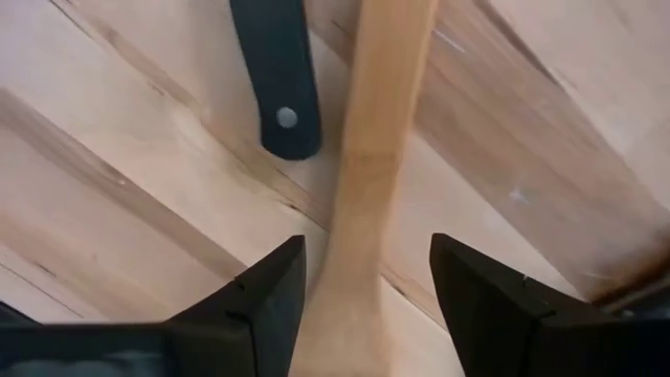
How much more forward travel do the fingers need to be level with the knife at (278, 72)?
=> 2.4 cm.
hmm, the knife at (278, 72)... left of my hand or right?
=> Left.
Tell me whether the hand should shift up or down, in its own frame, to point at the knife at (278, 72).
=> Up.
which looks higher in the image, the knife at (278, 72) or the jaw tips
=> The knife at (278, 72).
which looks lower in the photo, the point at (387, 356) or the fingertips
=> The point at (387, 356).
